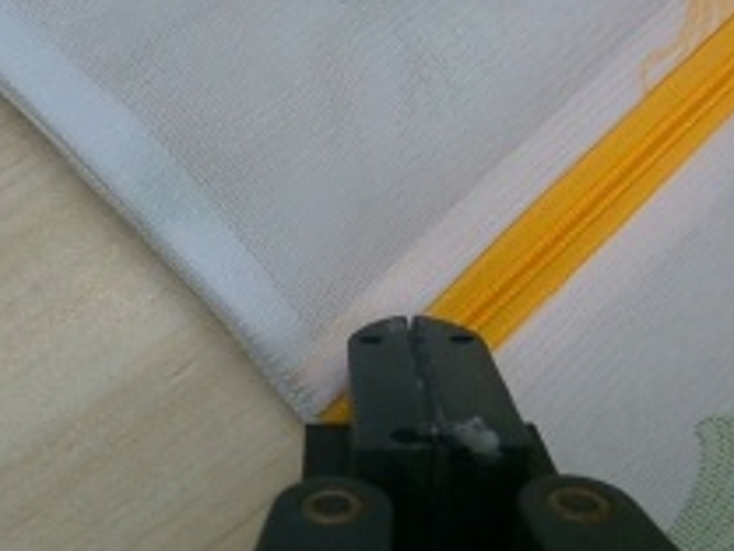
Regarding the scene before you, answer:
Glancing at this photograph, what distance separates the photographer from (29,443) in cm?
10.5

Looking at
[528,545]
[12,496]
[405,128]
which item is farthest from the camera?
[405,128]

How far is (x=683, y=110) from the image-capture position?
136 mm

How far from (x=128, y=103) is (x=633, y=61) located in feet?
0.28

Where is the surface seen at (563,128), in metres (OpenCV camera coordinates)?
(0.033, -0.024, 0.130)

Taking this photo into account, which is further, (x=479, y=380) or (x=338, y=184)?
(x=338, y=184)

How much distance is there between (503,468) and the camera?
0.07m

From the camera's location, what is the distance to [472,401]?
3.16 inches

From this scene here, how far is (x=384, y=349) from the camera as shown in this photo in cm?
9.0

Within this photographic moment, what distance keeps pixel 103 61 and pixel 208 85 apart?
1.7cm

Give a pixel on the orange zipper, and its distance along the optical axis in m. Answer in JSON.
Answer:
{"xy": [662, 121], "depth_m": 0.135}

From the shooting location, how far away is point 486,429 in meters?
0.08

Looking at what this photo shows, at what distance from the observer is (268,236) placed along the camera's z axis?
0.12 m

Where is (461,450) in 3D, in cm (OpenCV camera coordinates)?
(0.9, 1.7, 7.4)

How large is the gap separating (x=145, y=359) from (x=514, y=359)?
0.186ft

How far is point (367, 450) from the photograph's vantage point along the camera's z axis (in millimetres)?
74

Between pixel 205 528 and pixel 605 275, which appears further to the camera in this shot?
pixel 605 275

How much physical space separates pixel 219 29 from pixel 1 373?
6.2cm
